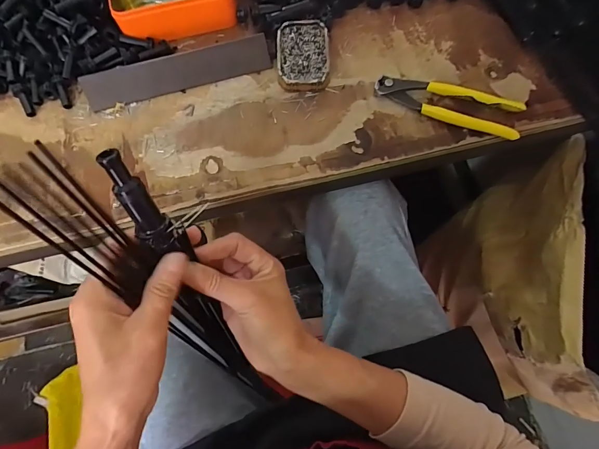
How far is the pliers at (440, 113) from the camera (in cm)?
40.9
